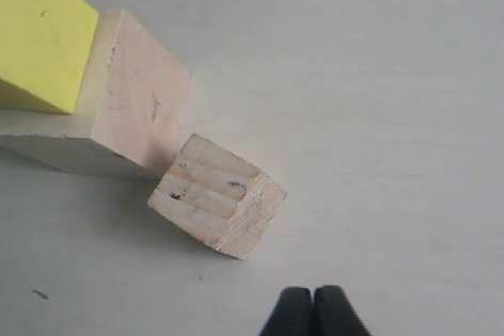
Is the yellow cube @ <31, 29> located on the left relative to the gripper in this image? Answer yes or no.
yes
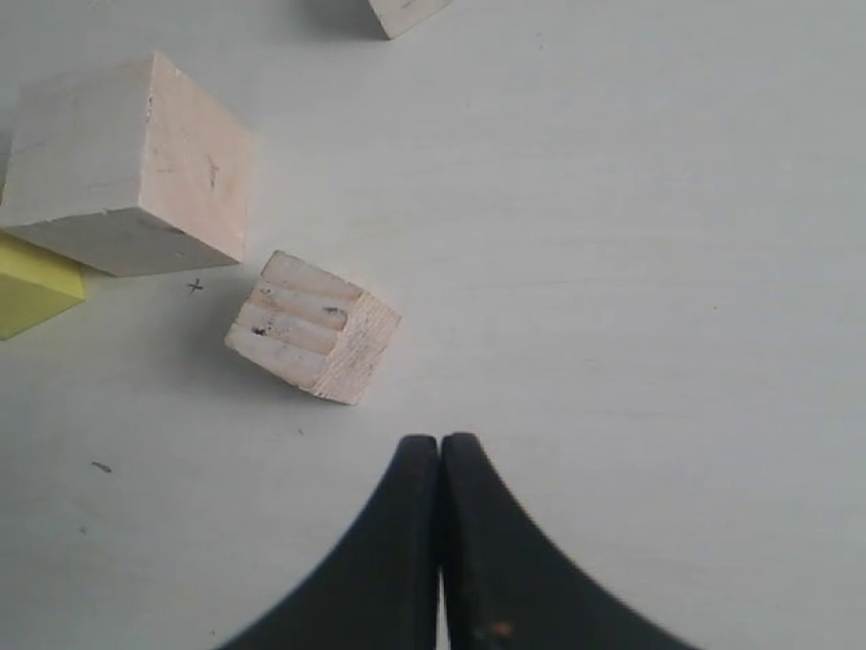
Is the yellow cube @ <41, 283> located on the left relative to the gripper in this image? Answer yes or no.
yes
